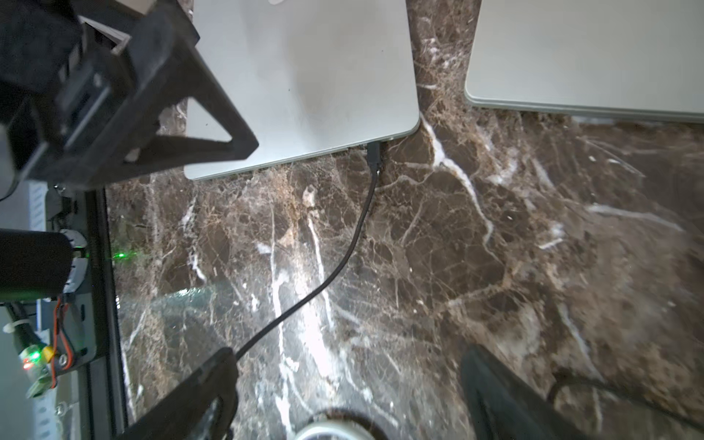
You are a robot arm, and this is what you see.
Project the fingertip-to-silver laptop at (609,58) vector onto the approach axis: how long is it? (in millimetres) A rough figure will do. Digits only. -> 101
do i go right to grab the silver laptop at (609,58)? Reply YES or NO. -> YES
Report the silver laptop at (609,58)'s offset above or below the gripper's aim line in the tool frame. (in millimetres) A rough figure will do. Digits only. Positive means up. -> 101
